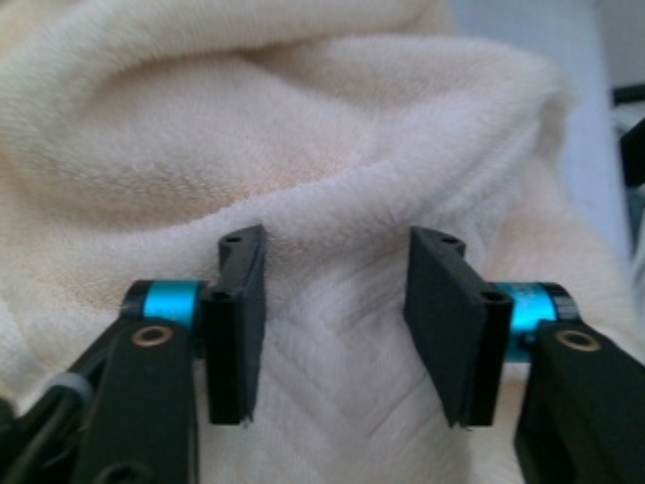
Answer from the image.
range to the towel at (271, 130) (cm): 13.4
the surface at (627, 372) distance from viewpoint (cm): 6.6
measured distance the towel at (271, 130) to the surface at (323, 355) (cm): 6.9
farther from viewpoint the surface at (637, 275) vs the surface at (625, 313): surface at (637, 275)
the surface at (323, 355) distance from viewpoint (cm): 11.5
